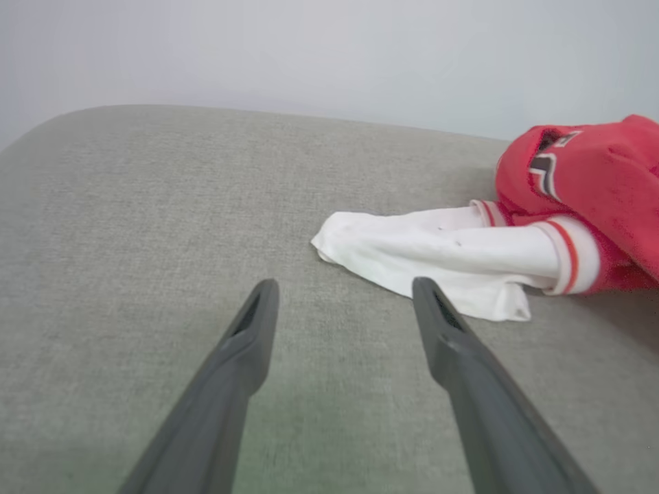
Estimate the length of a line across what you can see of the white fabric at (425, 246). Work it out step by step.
Real size ≈ 13.4 cm
Endpoints: (330, 216), (552, 286)
Size in the image = √((552 − 330)² + (286 − 216)²) = 233 px
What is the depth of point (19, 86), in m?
0.409
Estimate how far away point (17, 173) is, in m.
0.240
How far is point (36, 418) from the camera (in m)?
0.135
